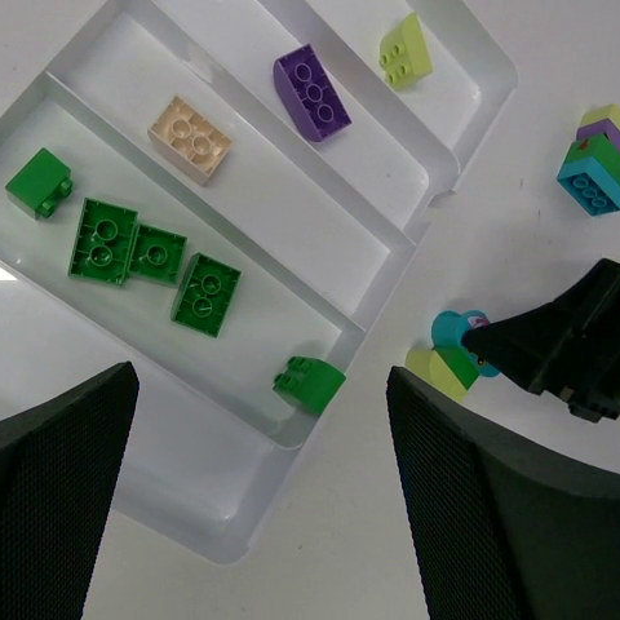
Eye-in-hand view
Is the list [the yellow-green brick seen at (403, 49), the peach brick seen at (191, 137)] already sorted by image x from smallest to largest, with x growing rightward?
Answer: no
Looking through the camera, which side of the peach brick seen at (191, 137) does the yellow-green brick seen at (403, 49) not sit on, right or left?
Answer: left
